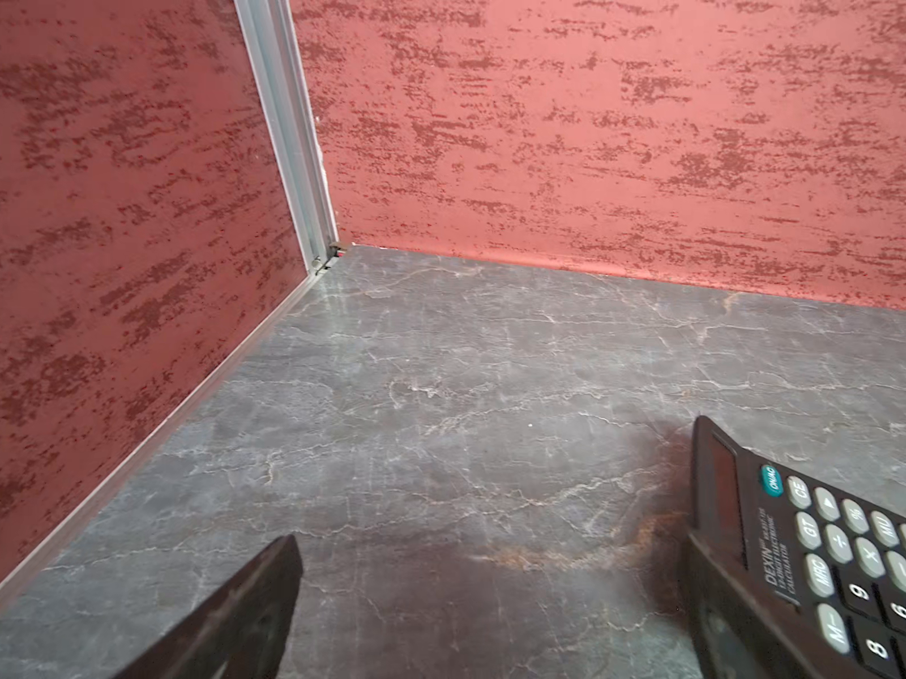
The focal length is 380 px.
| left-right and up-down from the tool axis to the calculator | right 156 mm / down 86 mm |
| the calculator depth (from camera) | 174 mm |
